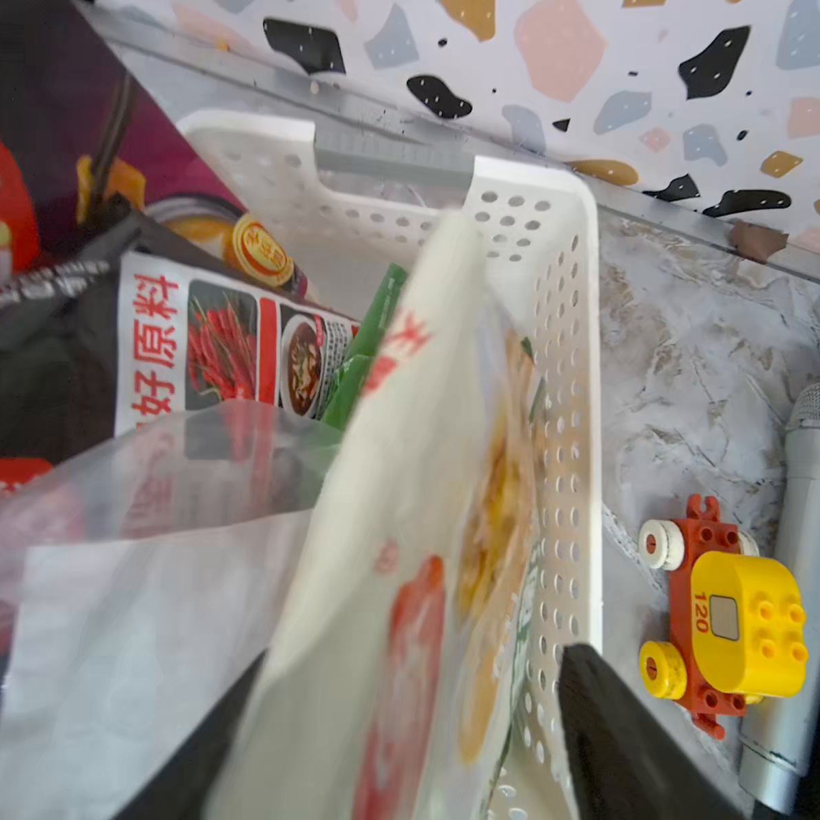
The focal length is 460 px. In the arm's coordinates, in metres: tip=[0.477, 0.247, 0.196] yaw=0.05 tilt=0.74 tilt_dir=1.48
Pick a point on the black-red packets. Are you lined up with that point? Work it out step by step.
Black-red packets: at (18, 383)
Where the gripper would land if lowered straight down: (394, 589)
Offset right in the picture ≈ -0.099 m
Offset up in the picture ≈ 0.057 m
Picture right, in the arm's axes = (cos(yaw), sin(yaw)) = (cos(0.05), sin(0.05)) = (0.999, 0.050)
Picture up, in the arm's axes = (-sin(yaw), cos(yaw)) = (-0.050, 0.999)
Move = offset right · picture right + offset up · picture up = -0.099 · (0.999, 0.050) + 0.057 · (-0.050, 0.999) = (-0.102, 0.052) m
Target = tip + move = (0.477, 0.247) + (-0.102, 0.052) = (0.375, 0.299) m
Length of the move = √((-0.102)² + 0.052²) = 0.114 m
Lined up (within 0.02 m)? 0.114 ≥ 0.02, so no
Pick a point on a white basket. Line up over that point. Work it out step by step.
White basket: at (557, 355)
Where the gripper would land if lowered straight down: (394, 589)
Offset right in the picture ≈ 0.083 m
Offset up in the picture ≈ 0.116 m
Picture right, in the arm's axes = (cos(yaw), sin(yaw)) = (cos(0.05), sin(0.05)) = (0.999, 0.050)
Picture up, in the arm's axes = (-sin(yaw), cos(yaw)) = (-0.050, 0.999)
Move = offset right · picture right + offset up · picture up = 0.083 · (0.999, 0.050) + 0.116 · (-0.050, 0.999) = (0.077, 0.120) m
Target = tip + move = (0.477, 0.247) + (0.077, 0.120) = (0.554, 0.367) m
Length of the move = √(0.077² + 0.120²) = 0.143 m
Lined up before moving (within 0.02 m)? 0.143 ≥ 0.02, so no
